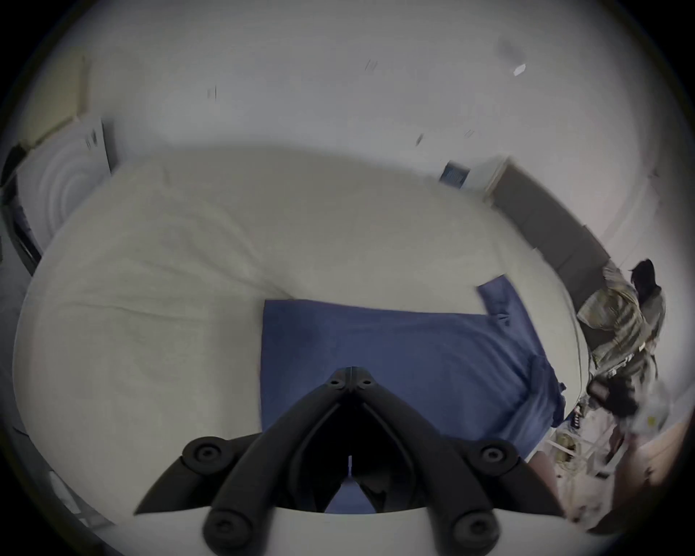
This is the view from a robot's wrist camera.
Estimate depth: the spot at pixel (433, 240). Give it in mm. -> 495 mm.
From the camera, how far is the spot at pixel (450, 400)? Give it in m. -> 0.254 m.
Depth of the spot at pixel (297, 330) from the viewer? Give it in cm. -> 26.3 cm.
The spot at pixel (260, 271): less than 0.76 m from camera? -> Yes.
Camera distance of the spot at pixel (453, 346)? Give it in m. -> 0.314 m.
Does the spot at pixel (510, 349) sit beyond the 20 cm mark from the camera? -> Yes.
